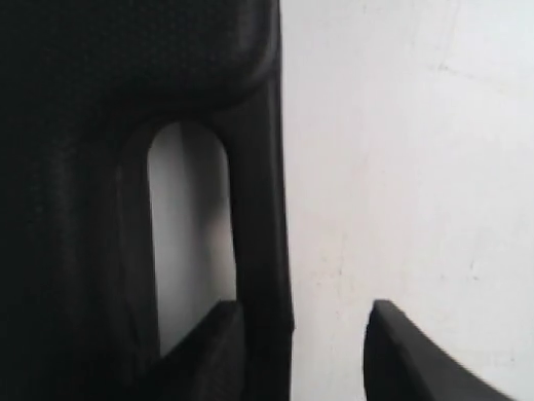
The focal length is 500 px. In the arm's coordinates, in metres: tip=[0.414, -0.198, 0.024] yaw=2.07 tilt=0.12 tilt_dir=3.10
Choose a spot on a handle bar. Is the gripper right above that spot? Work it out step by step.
Handle bar: at (259, 226)
Where the gripper would land: (296, 281)
Error right in the image ~ -0.011 m
Error up in the image ~ 0.030 m
Image right, in the arm's axes = (cos(yaw), sin(yaw)) = (cos(2.07), sin(2.07)) = (-0.479, 0.878)
Image up, in the arm's axes = (-sin(yaw), cos(yaw)) = (-0.878, -0.479)
Move = error right * image right + error up * image up = -0.011 * (-0.479, 0.878) + 0.030 * (-0.878, -0.479) = (-0.021, -0.024) m
Goal = tip + move = (0.414, -0.198) + (-0.021, -0.024) = (0.393, -0.222) m
Distance to move = sqrt((-0.021)**2 + (-0.024)**2) = 0.032 m
Lined up (within 0.02 m)? 0.032 >= 0.02, so no
